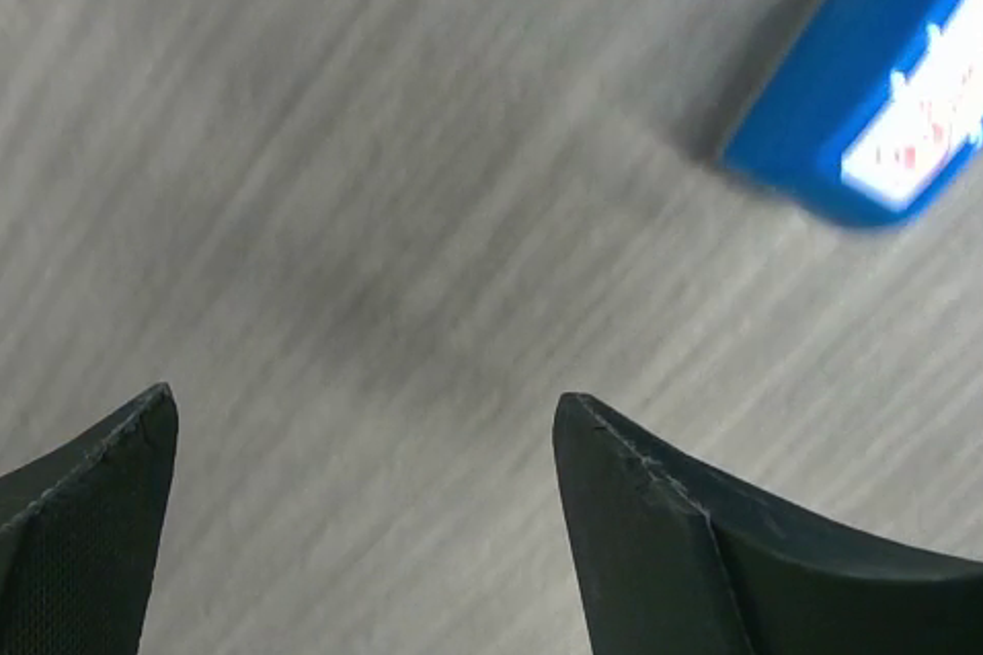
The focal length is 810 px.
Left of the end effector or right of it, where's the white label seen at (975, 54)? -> right
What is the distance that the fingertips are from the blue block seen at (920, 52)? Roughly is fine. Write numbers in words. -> ninety-nine millimetres
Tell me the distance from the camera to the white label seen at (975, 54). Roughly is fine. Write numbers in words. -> one hundred millimetres
